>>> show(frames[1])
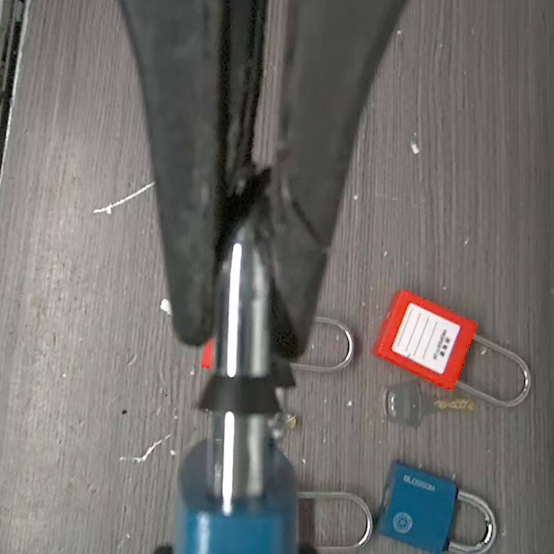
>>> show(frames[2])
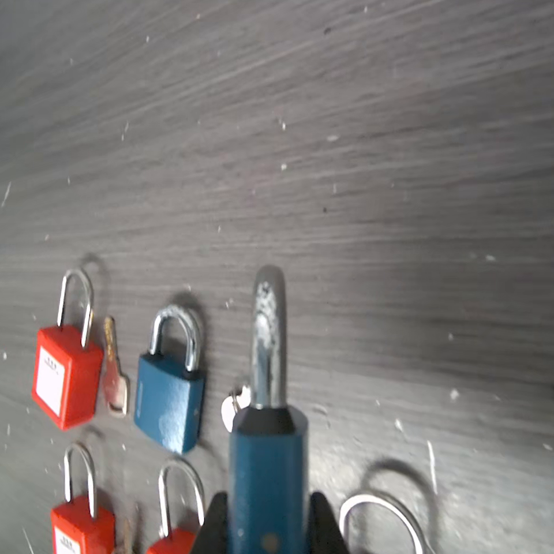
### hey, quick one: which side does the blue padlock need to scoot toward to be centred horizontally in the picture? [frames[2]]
right

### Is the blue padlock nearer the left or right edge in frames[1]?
right

